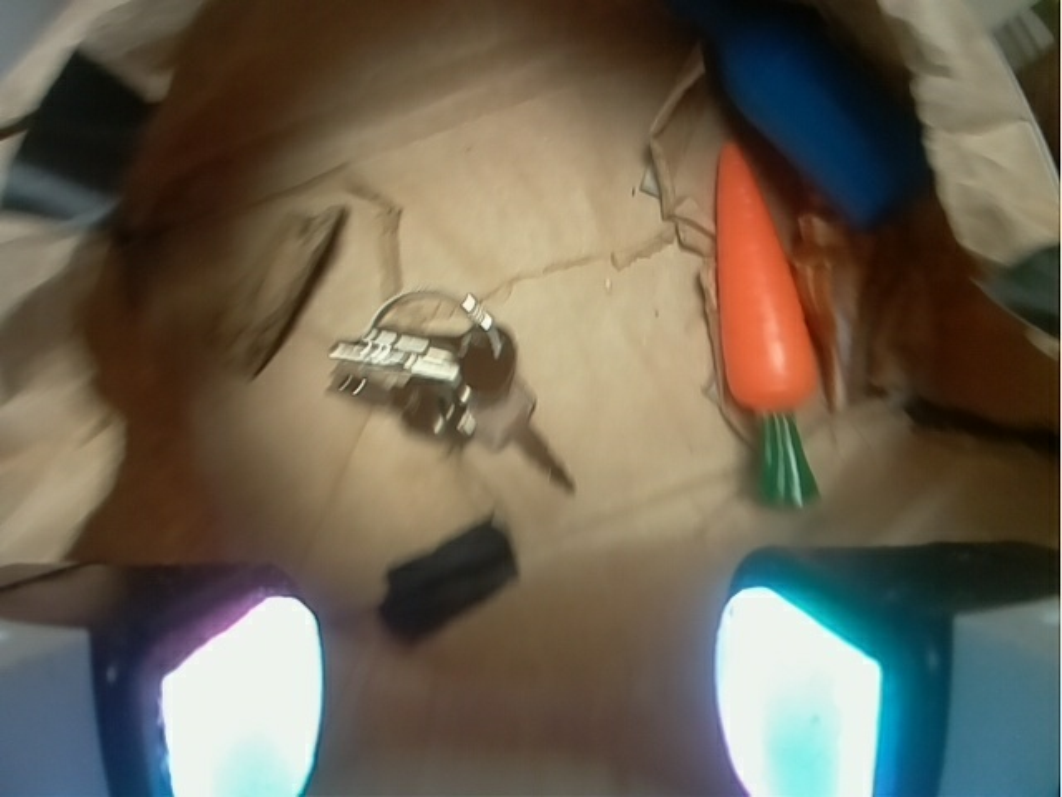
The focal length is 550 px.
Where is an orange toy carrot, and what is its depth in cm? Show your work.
Pixel: (769, 356)
Endpoints: (718, 159), (804, 503)
Apparent span = √((804 - 718)² + (503 - 159)²) = 355 px
True span ≈ 12.9 cm
Depth = focal length · true span / apparent span = 550 · 12.9 / 355 = 20.0 cm
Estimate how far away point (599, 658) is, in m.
0.204
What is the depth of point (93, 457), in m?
0.104
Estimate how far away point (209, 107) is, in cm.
17.4
